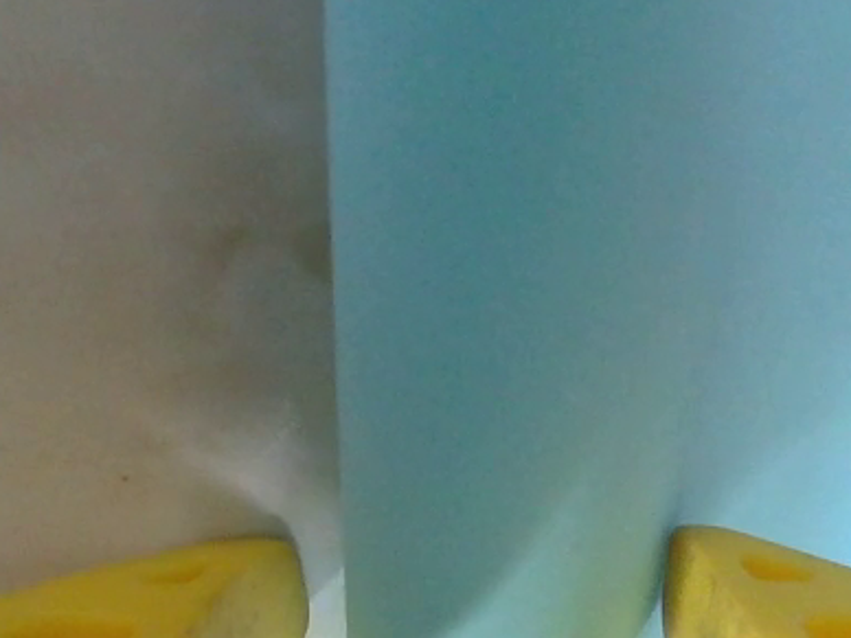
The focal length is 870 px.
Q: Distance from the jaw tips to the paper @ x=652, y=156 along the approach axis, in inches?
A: Approx. 0.2 in.
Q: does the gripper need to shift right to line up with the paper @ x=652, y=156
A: Yes.
